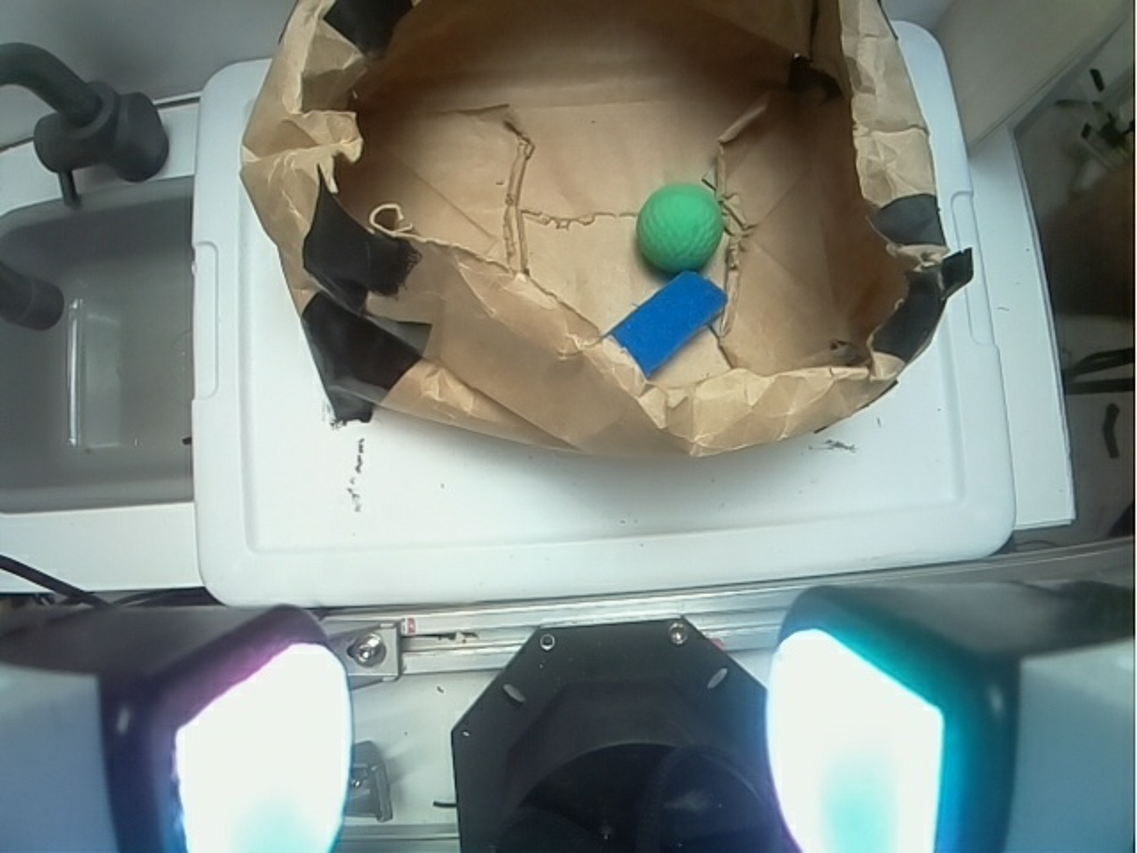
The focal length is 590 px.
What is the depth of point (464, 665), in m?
0.281
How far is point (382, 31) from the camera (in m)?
0.220
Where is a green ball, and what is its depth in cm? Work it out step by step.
Position in the image: (681, 217)
Endpoints: (679, 183), (679, 271)
Size in pixels = 271 - 183 = 88 px
True size ≈ 3.9 cm
Distance = focal length * true size / size in pixels = 590 * 3.9 / 88 = 26.1 cm
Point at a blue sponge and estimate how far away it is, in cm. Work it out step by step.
Position in the image: (652, 333)
Endpoints: (653, 297), (689, 338)
Size in pixels = sqrt((689 - 653)^2 + (338 - 297)^2) = 55 px
True size ≈ 2.6 cm
Distance = focal length * true size / size in pixels = 590 * 2.6 / 55 = 27.9 cm
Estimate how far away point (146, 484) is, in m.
0.294
